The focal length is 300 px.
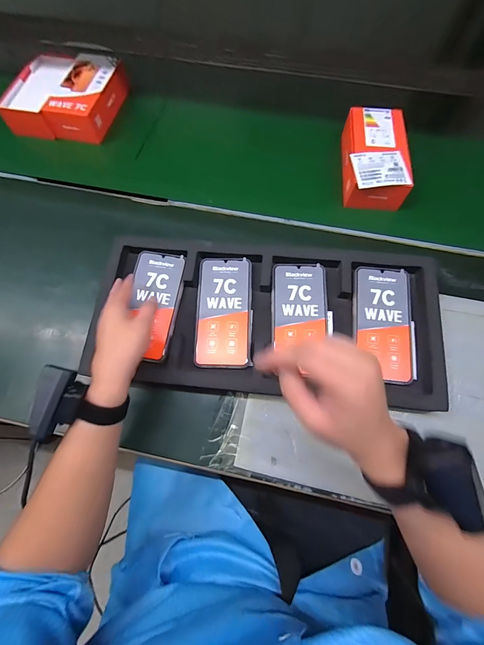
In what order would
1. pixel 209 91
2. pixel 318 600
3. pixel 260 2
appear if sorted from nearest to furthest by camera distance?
pixel 318 600 → pixel 209 91 → pixel 260 2

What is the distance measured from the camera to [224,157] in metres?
0.717

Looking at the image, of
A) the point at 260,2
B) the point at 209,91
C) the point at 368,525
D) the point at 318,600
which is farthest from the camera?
the point at 260,2

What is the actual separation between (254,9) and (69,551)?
1.669 meters

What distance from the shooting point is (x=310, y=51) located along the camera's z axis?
1.268m

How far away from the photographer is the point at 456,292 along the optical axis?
0.481 m

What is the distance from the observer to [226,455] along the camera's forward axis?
1.321ft

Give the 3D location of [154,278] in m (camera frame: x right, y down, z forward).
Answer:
(-0.132, -0.066, 0.456)

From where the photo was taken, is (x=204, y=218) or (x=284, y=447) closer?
(x=284, y=447)

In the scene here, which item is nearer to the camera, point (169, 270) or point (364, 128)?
point (169, 270)

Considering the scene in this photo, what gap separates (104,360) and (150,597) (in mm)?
273

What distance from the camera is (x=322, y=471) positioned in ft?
1.310

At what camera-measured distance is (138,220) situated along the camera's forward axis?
1.627ft

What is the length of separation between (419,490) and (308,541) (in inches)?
12.71

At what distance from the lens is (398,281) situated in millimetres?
446

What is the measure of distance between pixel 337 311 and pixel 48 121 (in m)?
0.621

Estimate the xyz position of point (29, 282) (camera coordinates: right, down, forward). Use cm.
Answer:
(-34.9, -6.5, 49.9)

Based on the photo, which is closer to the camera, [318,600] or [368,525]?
[318,600]

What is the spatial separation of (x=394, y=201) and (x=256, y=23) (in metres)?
1.198

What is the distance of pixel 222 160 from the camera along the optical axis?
0.715 metres

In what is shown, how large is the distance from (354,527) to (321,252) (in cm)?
43.9

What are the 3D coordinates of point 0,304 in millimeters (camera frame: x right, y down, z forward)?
(-395, -30, 495)

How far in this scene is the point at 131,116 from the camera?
619 millimetres
